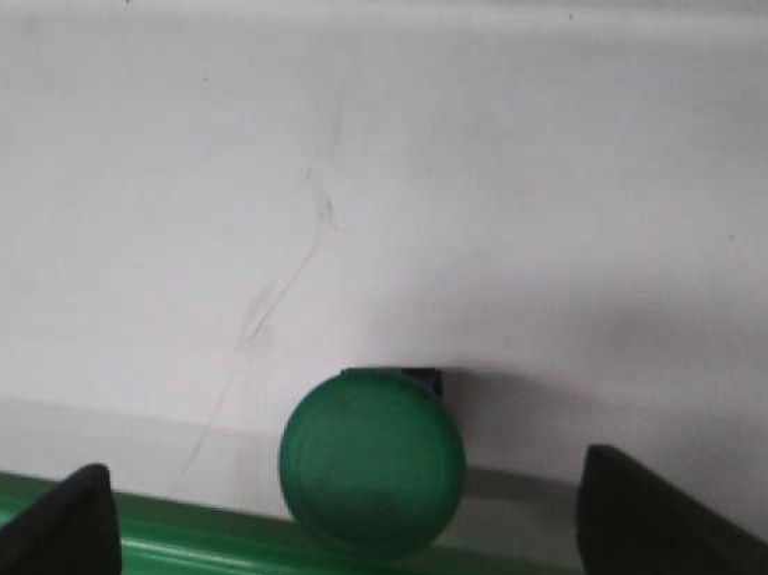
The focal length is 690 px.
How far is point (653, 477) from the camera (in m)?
0.101
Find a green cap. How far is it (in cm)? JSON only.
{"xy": [374, 462], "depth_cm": 14.2}
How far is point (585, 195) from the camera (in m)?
0.215
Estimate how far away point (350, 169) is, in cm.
22.6
